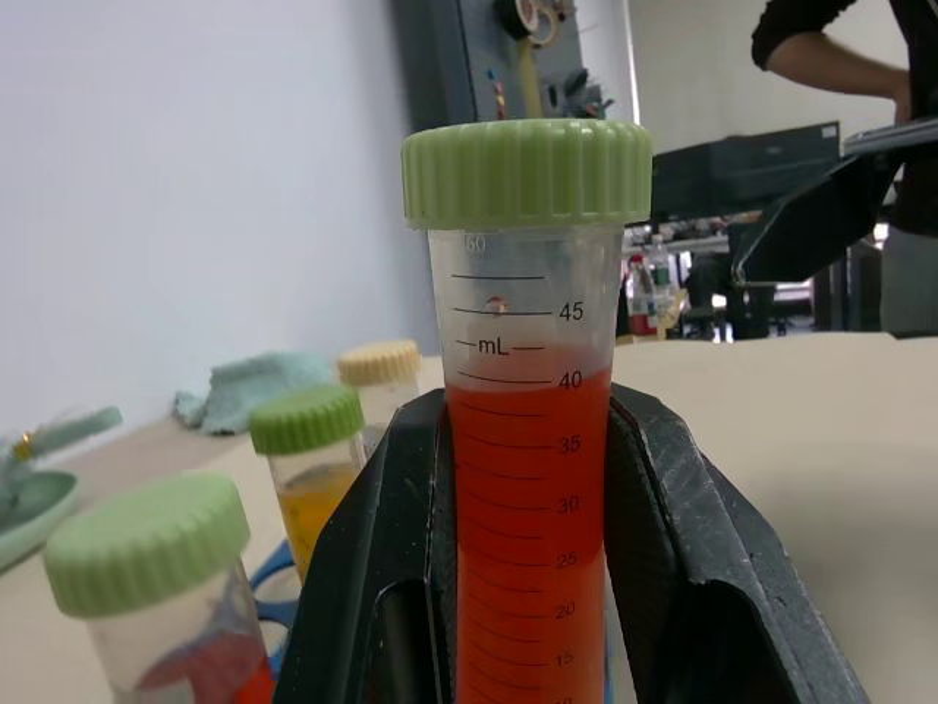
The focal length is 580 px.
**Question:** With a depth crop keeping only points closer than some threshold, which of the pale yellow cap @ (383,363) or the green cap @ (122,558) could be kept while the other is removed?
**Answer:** the green cap

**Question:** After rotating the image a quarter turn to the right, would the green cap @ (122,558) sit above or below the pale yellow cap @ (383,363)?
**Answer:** above

